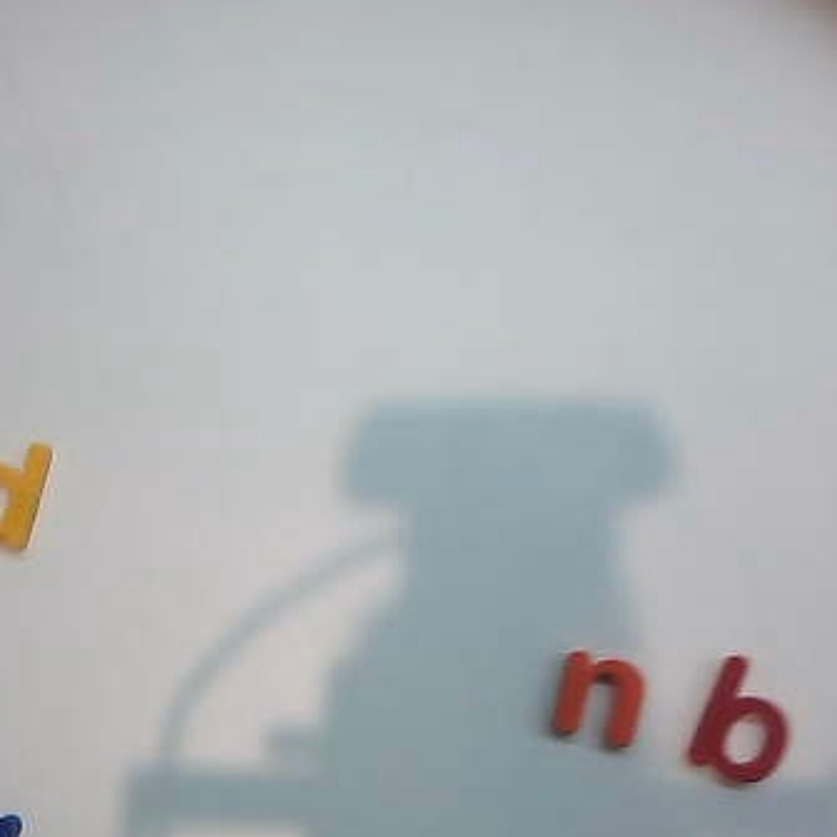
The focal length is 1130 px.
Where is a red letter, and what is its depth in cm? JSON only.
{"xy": [706, 751], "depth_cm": 31.3}
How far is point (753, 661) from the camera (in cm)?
31.6
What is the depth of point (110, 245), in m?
0.34
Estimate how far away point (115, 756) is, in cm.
33.1
